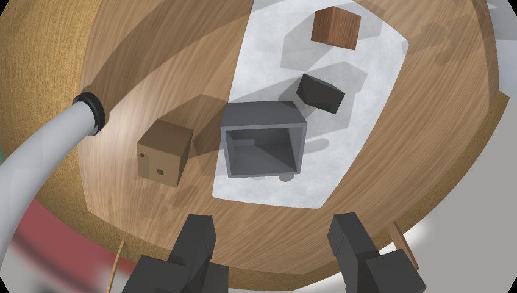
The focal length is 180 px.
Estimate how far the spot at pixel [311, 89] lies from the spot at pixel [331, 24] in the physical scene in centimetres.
8.7cm.
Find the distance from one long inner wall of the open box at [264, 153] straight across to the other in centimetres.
7.1cm.
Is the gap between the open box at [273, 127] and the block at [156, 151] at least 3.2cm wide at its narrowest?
Yes.
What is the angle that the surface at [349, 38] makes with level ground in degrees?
0 degrees.
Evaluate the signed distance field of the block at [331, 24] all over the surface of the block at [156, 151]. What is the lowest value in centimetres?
23.3cm.
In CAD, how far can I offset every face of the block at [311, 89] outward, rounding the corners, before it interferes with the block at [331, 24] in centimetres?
5.1cm.
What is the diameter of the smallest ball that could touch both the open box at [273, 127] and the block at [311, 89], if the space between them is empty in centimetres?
1.3cm.
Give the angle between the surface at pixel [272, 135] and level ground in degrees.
0 degrees.
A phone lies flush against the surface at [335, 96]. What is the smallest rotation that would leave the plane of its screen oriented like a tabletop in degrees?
0 degrees.
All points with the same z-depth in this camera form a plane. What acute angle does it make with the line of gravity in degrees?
56 degrees.
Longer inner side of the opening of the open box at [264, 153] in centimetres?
9.2cm.
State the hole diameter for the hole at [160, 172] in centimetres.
1.2cm.
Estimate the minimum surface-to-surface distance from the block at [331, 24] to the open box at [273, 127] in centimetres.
9.8cm.
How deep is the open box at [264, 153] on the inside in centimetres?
7.4cm.
